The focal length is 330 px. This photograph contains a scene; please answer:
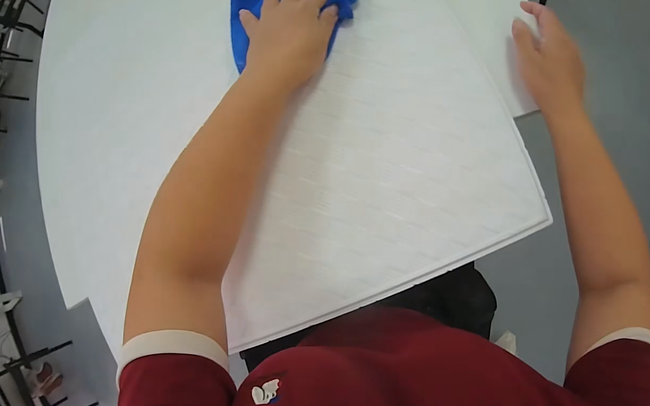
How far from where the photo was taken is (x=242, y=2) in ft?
1.06

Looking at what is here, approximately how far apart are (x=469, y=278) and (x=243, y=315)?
0.35 metres

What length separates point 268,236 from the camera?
0.32 meters

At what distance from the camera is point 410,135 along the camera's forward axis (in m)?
0.29

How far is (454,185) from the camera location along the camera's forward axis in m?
0.28

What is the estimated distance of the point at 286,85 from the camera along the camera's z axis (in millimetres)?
269

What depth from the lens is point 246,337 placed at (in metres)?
0.32

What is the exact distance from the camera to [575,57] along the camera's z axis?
227 mm

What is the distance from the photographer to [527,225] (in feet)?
0.86

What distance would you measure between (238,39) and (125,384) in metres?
0.34

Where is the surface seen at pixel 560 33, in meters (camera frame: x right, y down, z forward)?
(0.215, -0.174, 0.223)

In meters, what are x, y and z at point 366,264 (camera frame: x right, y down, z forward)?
(0.038, 0.056, 0.297)

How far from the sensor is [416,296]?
436 millimetres

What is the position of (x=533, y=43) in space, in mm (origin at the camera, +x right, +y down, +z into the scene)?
(192, -162, 242)
